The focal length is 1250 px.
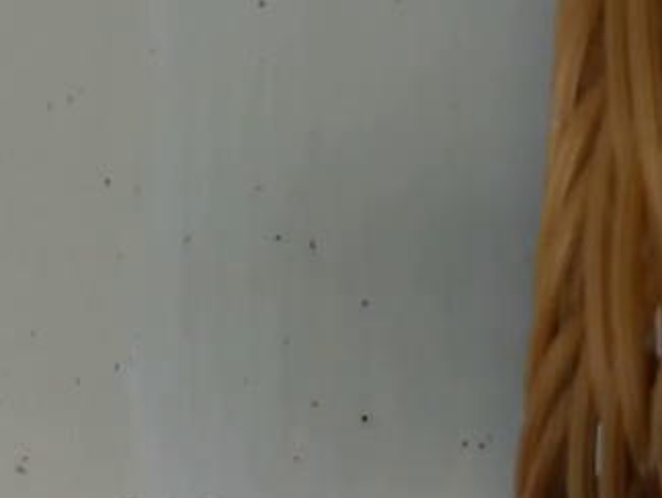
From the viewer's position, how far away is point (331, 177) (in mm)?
199

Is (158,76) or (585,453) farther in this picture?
(158,76)

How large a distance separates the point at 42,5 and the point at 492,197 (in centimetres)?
8.2

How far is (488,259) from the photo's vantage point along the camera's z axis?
0.708 ft

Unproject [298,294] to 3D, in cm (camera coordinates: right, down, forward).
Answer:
(-0.5, 0.7, 19.9)

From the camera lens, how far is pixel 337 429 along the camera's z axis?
0.671ft

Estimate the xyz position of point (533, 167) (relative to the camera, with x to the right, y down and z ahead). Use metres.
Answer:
(0.035, -0.014, 0.218)

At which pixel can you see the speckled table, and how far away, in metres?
(72, 316), 0.182 metres

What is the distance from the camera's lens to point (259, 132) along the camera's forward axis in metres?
0.193

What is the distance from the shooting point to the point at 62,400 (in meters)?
0.183

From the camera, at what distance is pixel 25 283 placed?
179 millimetres

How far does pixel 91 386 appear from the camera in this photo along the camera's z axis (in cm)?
18.4

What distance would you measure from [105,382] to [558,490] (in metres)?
0.070

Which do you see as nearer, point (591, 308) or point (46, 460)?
point (591, 308)

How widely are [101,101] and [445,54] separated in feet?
0.192

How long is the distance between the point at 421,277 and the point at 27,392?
68 millimetres

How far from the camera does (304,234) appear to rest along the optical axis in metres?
0.198
